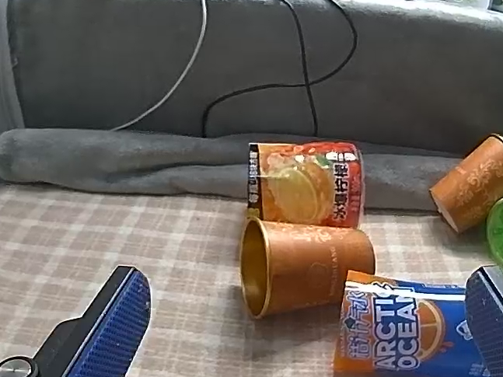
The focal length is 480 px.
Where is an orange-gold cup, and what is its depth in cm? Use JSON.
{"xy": [481, 181], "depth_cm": 41.8}
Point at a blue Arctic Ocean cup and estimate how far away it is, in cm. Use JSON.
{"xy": [407, 335], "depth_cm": 25.9}
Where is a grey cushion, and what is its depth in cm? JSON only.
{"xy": [357, 71], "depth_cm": 47.8}
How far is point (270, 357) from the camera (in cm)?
29.5
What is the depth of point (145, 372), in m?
0.267
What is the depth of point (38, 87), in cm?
47.8
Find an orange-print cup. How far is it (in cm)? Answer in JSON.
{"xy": [310, 185], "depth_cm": 38.6}
